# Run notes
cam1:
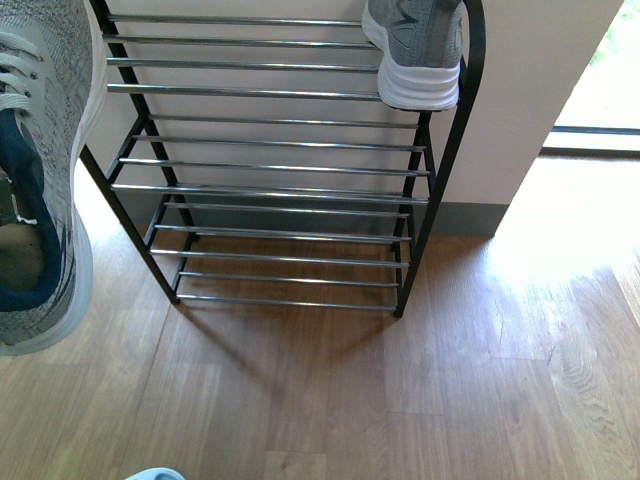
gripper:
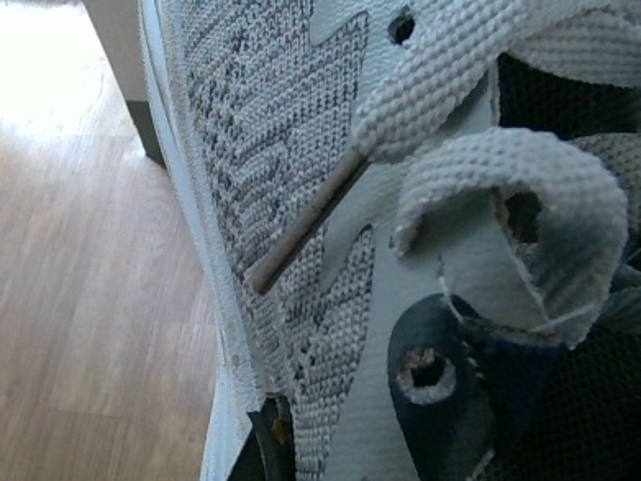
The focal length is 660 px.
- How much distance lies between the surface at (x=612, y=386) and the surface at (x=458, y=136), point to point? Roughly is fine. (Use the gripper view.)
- 5 centimeters
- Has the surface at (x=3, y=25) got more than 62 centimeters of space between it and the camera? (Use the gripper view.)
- Yes
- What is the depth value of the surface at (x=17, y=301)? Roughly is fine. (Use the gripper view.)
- 71 centimeters
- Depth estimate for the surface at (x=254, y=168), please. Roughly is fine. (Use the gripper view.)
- 9 centimeters
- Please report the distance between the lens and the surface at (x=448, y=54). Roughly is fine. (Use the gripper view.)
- 7 centimeters
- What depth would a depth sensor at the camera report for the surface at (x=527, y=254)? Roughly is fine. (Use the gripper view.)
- 7 centimeters
